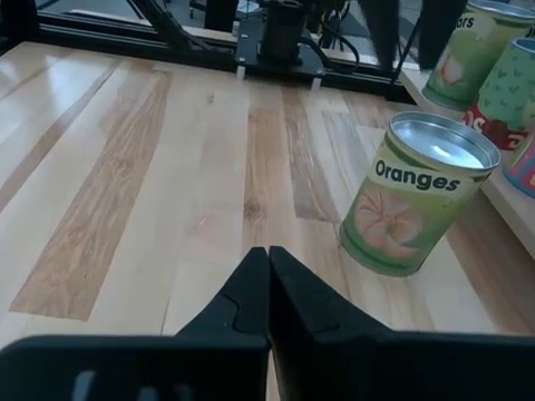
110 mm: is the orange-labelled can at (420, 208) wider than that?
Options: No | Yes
No
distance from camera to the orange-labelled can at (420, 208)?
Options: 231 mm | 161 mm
231 mm
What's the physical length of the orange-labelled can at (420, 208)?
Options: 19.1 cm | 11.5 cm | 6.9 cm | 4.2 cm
11.5 cm
